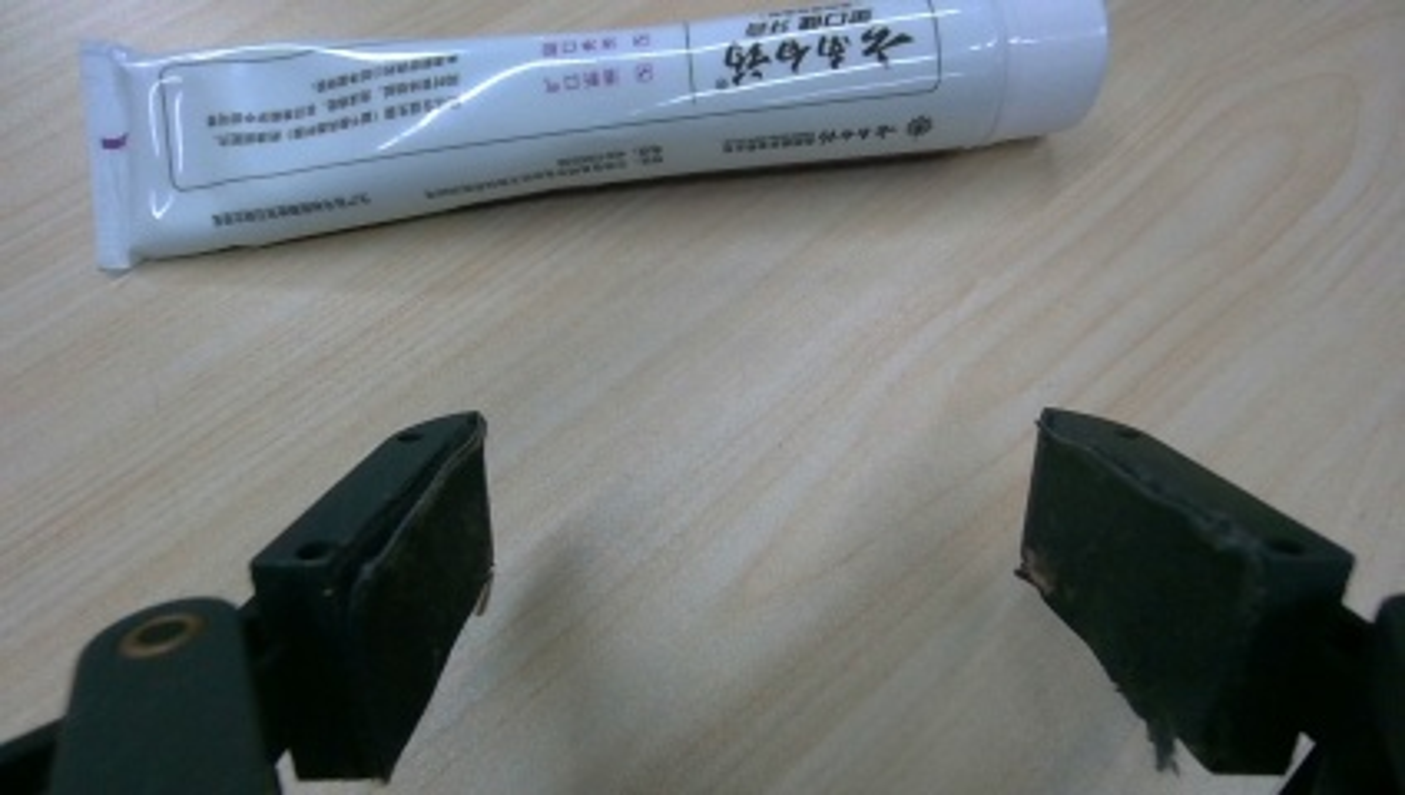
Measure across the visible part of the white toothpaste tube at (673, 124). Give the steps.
Physical size: about 20.2 cm
Edge pixels: (91, 158), (1096, 100)
Size in pixels = sqrt((1096 - 91)^2 + (158 - 100)^2) = 1007 px
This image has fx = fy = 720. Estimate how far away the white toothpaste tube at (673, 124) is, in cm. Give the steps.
Depth = focal length * physical size / size in pixels = 720 * 20.2 / 1007 = 14.4 cm
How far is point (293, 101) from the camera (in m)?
0.14
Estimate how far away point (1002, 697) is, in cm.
10.3
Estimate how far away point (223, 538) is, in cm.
11.8
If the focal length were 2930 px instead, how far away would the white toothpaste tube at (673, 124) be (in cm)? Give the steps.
Depth = focal length * physical size / size in pixels = 2930 * 20.2 / 1007 = 58.8 cm
